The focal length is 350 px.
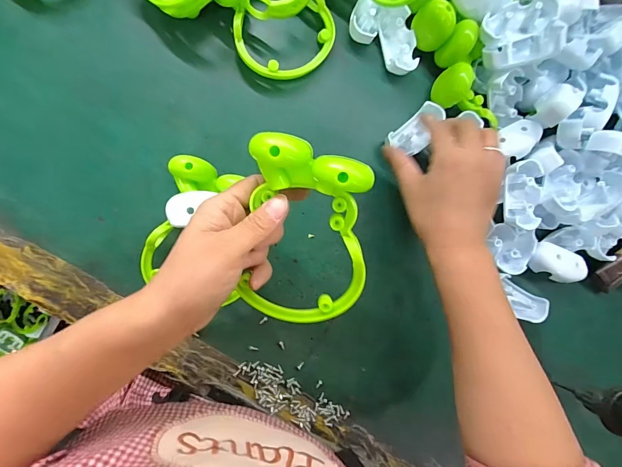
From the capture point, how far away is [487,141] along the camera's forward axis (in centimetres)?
30.3

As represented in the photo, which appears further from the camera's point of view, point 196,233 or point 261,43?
point 261,43

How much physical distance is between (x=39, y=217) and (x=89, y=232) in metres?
0.04

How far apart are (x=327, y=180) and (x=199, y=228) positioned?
8.5cm

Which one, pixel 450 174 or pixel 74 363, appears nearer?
pixel 74 363

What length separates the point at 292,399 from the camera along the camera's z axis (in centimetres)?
35.0

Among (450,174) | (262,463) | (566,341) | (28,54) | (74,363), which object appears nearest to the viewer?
(74,363)

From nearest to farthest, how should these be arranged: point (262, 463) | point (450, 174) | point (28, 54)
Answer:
point (262, 463) < point (450, 174) < point (28, 54)

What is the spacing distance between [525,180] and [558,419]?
0.21m

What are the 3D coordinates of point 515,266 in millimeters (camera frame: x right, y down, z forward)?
(216, 35, 371)

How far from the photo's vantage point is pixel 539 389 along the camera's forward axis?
0.26 metres

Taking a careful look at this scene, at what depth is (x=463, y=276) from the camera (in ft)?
0.92

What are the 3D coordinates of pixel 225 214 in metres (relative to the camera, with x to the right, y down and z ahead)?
(-0.056, -0.013, 0.229)

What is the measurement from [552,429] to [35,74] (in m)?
0.52

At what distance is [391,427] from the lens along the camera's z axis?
371 mm

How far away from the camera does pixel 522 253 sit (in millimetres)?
367

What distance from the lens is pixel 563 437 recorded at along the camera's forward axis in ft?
0.81

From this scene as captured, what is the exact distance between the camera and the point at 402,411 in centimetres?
37.4

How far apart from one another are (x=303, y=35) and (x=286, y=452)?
14.97 inches

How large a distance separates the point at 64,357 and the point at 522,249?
402mm

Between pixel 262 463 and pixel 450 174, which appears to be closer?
pixel 262 463

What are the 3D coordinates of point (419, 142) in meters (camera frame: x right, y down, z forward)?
(0.113, -0.095, 0.365)

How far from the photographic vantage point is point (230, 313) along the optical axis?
34.6cm
